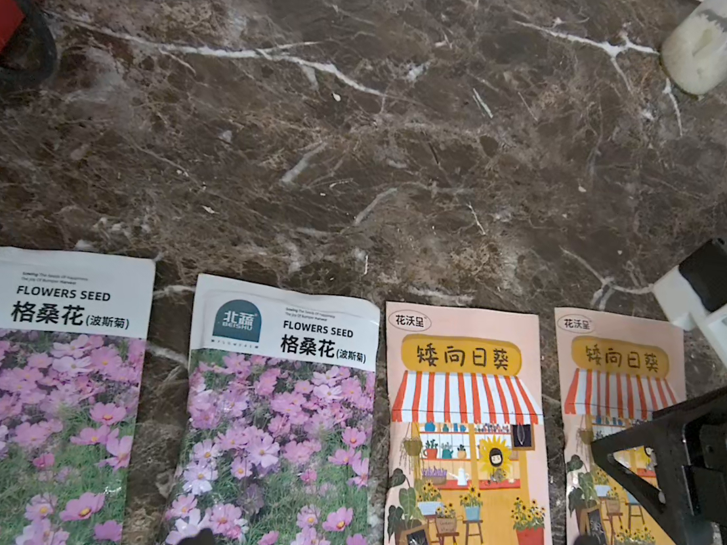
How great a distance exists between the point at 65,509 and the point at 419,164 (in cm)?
28.2

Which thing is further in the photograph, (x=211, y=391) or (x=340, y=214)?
(x=340, y=214)

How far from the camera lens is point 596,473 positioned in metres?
0.284

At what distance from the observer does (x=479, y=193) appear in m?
0.332

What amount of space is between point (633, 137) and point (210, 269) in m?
0.368

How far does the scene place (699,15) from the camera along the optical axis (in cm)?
39.6

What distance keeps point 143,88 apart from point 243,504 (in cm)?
24.5

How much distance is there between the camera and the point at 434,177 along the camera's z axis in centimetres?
32.7

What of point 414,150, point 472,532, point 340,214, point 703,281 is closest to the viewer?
point 703,281

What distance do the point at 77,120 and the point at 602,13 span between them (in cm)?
44.7

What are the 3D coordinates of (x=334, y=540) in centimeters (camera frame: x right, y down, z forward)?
(-1.6, 13.8, 23.2)

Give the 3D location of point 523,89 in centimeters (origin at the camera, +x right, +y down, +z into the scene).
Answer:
(13.3, -14.1, 37.4)

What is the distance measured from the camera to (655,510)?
0.765ft

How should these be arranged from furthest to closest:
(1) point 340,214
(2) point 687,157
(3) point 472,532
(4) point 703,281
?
(2) point 687,157
(1) point 340,214
(3) point 472,532
(4) point 703,281

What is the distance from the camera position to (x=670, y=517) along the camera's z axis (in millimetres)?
219

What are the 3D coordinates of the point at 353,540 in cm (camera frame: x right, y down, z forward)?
(-0.5, 14.0, 23.5)

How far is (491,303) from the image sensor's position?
0.307 metres

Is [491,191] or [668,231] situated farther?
[668,231]

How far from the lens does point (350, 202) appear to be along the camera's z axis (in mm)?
305

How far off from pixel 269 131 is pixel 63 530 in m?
0.240

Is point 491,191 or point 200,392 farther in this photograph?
point 491,191

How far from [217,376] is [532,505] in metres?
0.209

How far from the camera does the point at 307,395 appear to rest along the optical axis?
25.1cm
